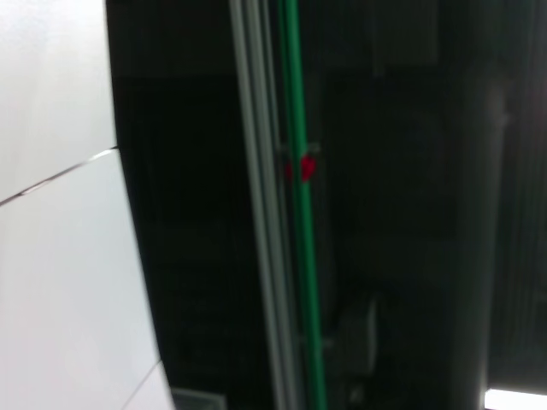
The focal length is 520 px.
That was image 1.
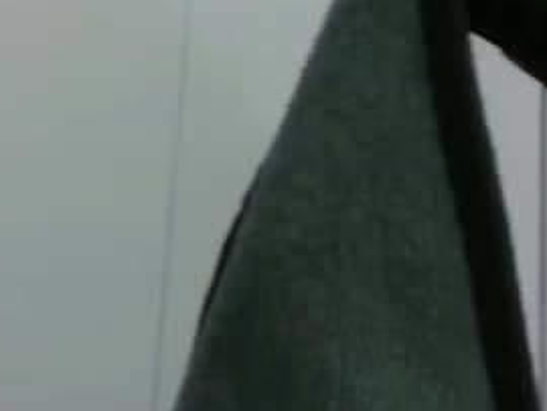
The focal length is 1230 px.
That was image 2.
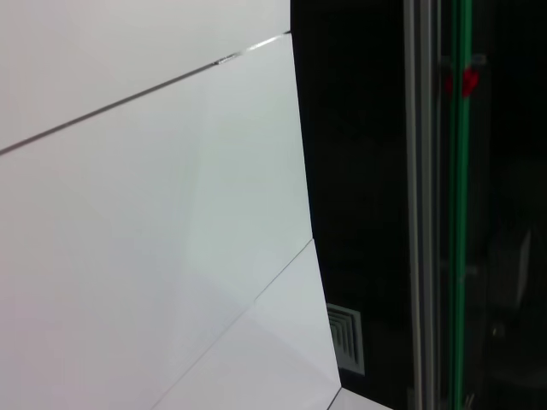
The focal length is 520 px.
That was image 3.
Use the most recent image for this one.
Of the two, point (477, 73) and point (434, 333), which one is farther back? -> point (434, 333)
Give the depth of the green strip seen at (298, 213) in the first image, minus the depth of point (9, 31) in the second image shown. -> 1.55 m
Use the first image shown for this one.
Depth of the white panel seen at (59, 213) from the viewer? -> about 0.67 m
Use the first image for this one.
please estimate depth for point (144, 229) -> about 2.63 m
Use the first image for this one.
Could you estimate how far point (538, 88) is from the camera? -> about 1.97 m
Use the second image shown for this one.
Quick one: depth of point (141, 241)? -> about 0.72 m
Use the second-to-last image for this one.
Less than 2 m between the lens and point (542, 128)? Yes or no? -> yes
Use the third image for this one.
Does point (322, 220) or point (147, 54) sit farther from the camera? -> point (322, 220)
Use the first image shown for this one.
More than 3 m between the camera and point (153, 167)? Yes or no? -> no
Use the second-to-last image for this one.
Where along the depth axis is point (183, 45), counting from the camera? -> about 0.77 m
